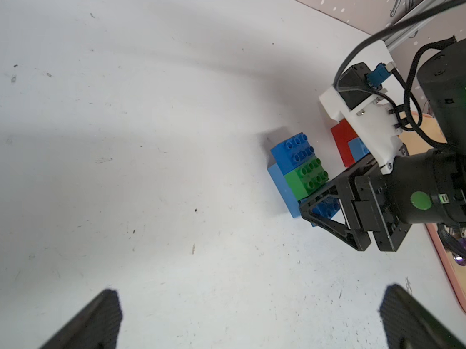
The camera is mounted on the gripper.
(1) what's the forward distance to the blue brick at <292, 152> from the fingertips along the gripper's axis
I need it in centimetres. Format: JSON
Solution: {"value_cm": 22.4}
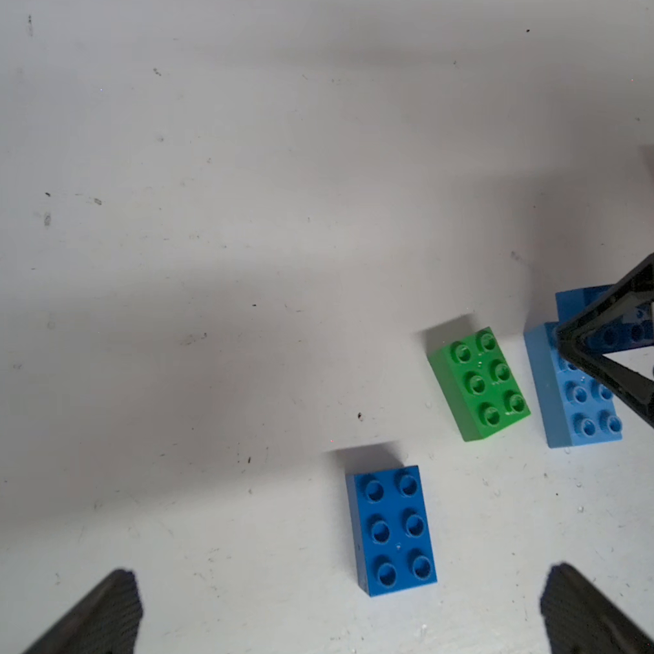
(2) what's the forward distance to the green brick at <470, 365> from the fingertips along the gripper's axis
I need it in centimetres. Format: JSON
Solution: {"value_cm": 13.3}
